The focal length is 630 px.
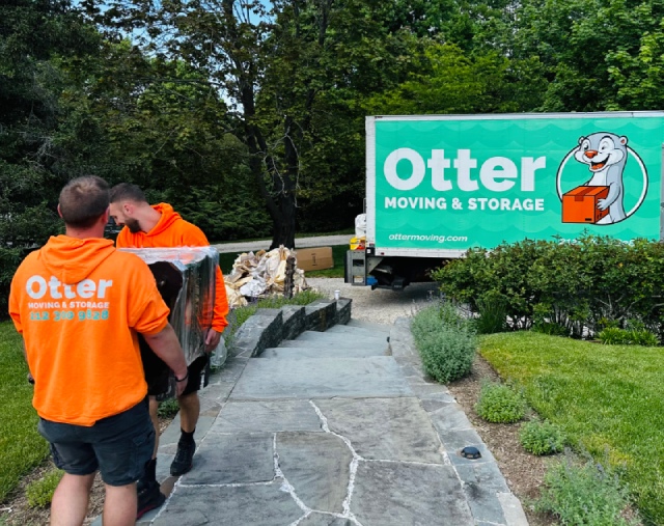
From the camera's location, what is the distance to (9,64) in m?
12.5

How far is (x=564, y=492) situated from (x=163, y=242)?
2.47 metres

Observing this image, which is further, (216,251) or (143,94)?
(143,94)

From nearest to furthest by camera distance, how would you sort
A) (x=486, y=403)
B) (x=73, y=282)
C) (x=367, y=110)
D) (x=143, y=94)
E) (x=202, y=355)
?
(x=73, y=282) < (x=202, y=355) < (x=486, y=403) < (x=143, y=94) < (x=367, y=110)

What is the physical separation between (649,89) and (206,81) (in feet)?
39.6

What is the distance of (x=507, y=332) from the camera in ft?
23.1

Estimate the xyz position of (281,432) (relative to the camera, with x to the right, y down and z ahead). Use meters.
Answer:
(-0.34, 1.13, 4.19)

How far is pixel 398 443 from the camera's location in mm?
3957

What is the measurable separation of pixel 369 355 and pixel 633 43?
599 inches

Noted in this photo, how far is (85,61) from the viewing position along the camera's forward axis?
16.0 meters

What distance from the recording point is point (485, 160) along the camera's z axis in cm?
1182

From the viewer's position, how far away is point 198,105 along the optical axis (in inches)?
659

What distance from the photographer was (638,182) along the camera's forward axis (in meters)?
11.2

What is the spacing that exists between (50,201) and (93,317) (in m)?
12.7

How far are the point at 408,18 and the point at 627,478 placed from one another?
26430mm

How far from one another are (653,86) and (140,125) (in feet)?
43.6

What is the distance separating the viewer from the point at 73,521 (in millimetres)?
2484

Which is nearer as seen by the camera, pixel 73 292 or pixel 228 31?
pixel 73 292

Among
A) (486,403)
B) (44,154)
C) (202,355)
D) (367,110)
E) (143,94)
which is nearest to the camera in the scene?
(202,355)

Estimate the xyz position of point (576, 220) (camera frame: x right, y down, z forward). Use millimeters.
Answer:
(4487, -781, 11523)

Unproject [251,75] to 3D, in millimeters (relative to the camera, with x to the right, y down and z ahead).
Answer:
(-2108, -4923, 16453)

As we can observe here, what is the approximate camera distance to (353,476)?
11.4 ft

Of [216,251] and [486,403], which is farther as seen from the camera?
[486,403]
